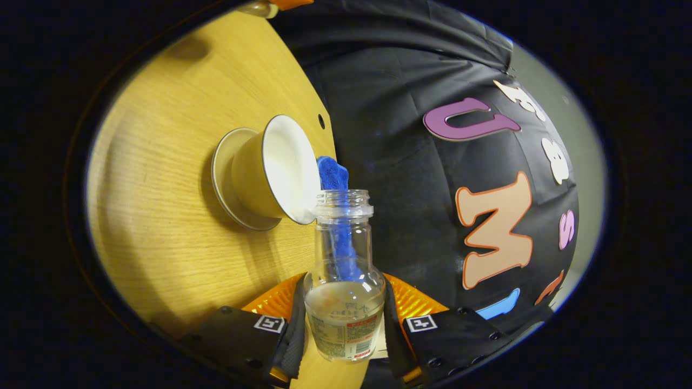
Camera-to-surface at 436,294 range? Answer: approx. 44.7 cm
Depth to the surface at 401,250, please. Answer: approx. 51.7 cm
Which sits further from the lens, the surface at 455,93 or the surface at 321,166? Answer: the surface at 455,93
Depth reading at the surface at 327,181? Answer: approx. 40.9 cm
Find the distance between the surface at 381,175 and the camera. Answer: approx. 57.1 cm
